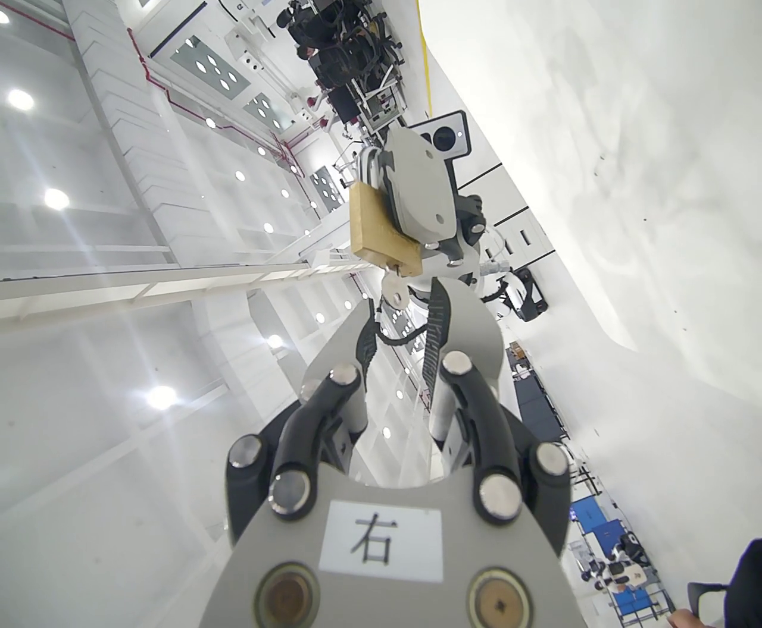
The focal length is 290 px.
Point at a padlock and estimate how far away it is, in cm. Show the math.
Pixel: (377, 228)
Endpoints: (349, 202), (408, 276)
Apparent span = √((408 − 349)² + (276 − 202)²) = 95 px
Real span ≈ 4.3 cm
Depth = focal length × real span ÷ apparent span = 290 × 4.3 ÷ 95 = 13.1 cm
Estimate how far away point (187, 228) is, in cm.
338.4
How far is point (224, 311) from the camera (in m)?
3.486
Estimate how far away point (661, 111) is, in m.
0.159
